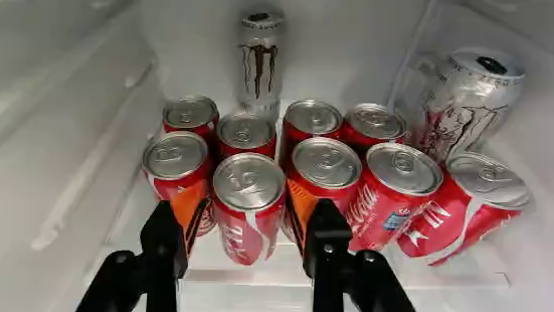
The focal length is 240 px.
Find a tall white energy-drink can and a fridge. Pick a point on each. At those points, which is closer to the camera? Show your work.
Tall white energy-drink can: pixel (259, 44), depth ≈ 29.2 cm
Fridge: pixel (60, 24), depth ≈ 18.7 cm
Depths: 18.7 < 29.2
Closer: fridge
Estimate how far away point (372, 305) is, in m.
0.111
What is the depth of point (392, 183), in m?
0.171
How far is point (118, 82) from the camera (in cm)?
26.9
